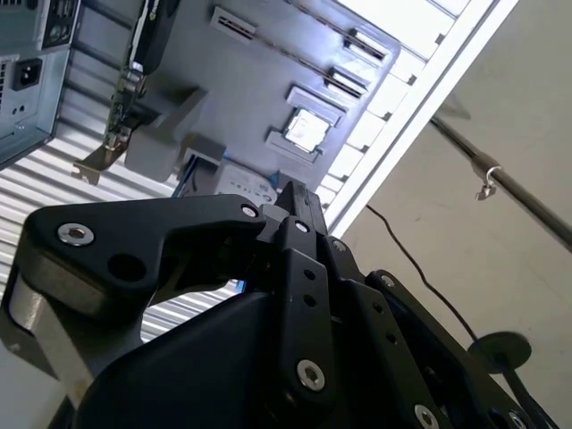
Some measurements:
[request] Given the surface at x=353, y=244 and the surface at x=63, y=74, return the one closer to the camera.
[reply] The surface at x=63, y=74
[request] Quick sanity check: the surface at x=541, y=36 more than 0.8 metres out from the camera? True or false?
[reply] True
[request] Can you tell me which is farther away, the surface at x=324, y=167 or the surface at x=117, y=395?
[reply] The surface at x=324, y=167
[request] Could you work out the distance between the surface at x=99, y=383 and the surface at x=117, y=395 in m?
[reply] About 0.004 metres
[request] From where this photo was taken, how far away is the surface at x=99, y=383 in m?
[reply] About 0.053 metres
